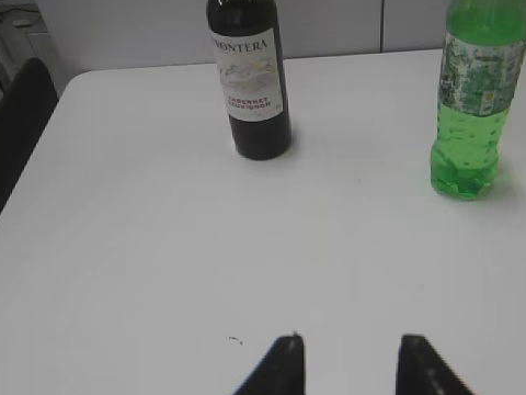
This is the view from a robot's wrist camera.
Horizontal move in the image needed to bring the green sprite bottle at pixel <488, 18> to the dark bottle at pixel <242, 13>: left.
The white label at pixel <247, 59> lies, in relation to the green sprite bottle at pixel <488, 18>, on the left side of it in the image.
